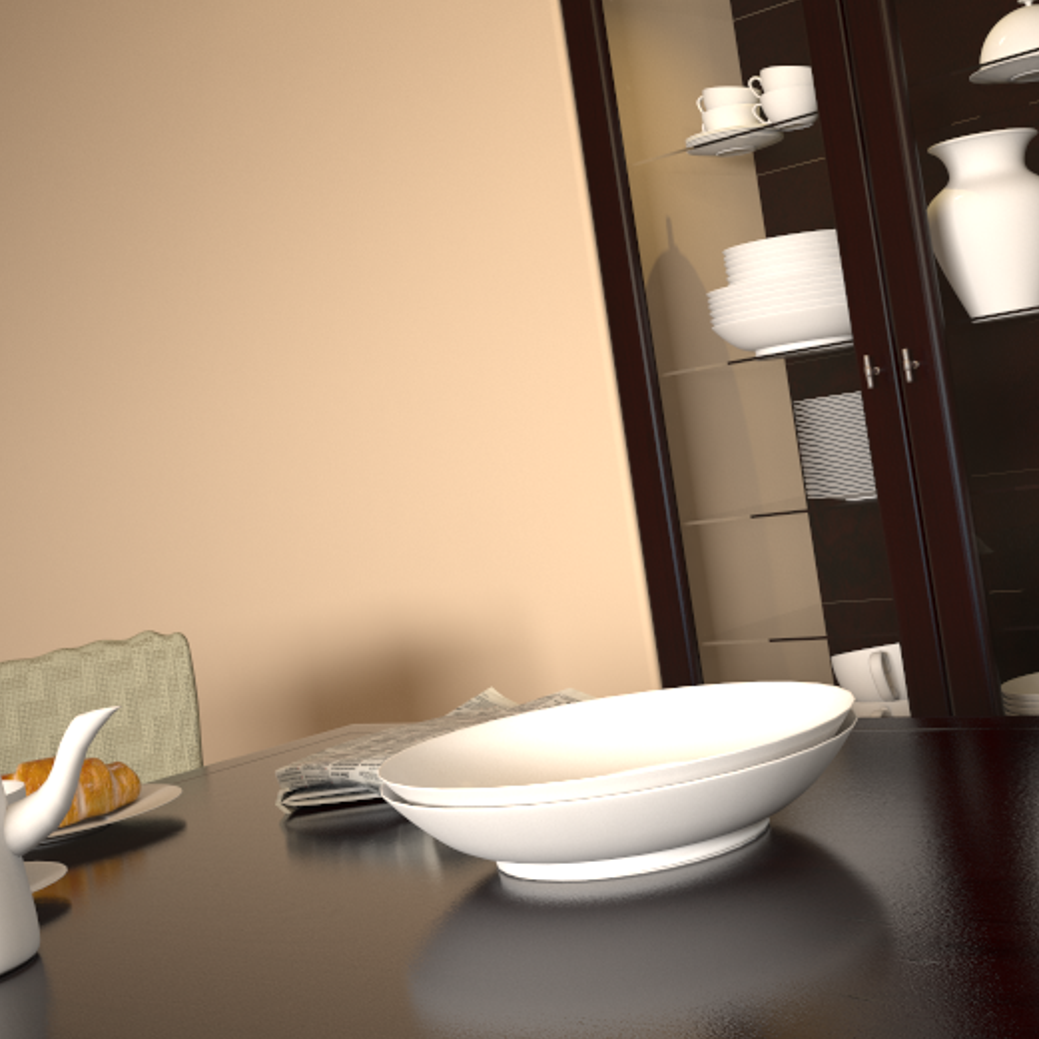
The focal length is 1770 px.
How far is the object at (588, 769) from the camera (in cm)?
104.1
